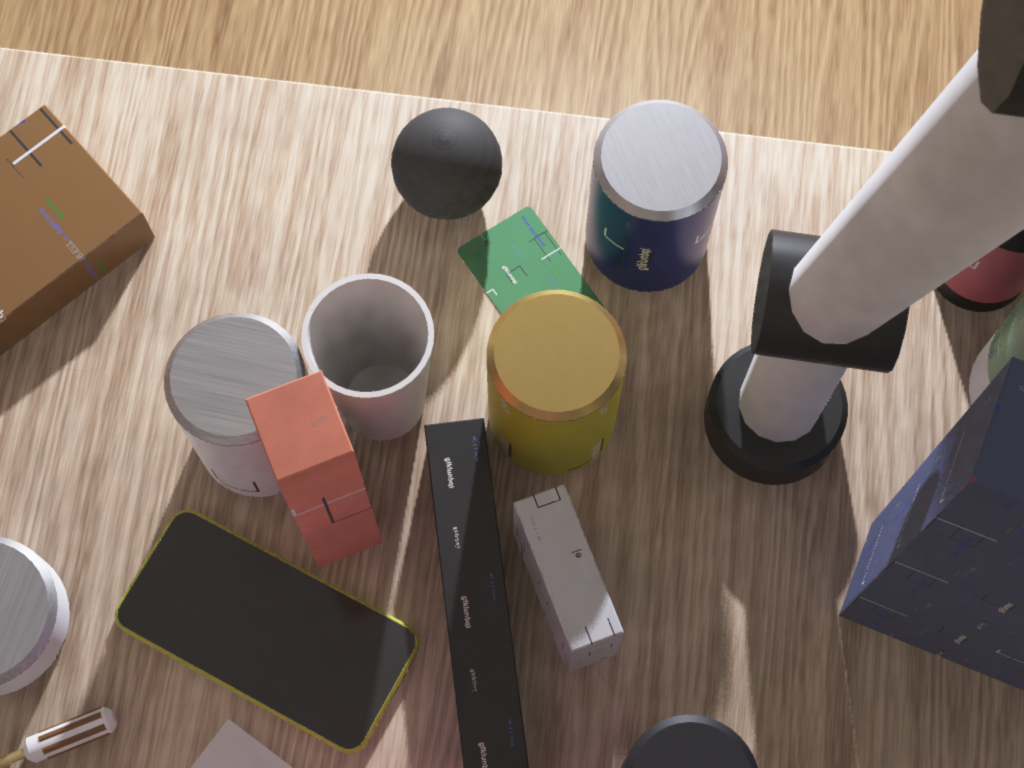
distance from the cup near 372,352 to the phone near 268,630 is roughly 17.0 cm
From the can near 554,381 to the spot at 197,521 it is 23.1 cm.
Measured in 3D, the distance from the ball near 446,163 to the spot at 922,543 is 36.0 cm.
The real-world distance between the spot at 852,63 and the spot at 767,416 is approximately 105.6 cm.
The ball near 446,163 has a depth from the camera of 94.8 cm.
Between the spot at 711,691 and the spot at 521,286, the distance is 26.5 cm.
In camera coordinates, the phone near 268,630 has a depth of 91.5 cm.
